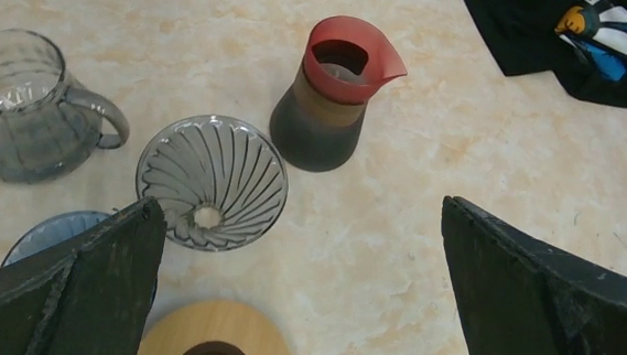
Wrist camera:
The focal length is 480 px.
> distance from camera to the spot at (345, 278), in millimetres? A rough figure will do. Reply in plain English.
The camera is 428 mm from the spot at (345, 278).
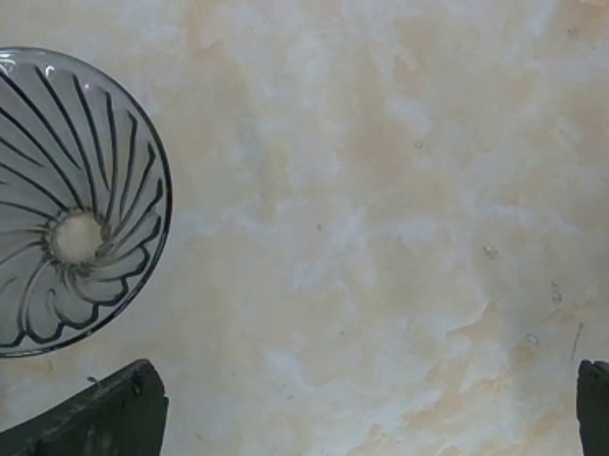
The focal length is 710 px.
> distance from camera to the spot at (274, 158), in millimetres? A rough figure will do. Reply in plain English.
The camera is 347 mm from the spot at (274, 158).
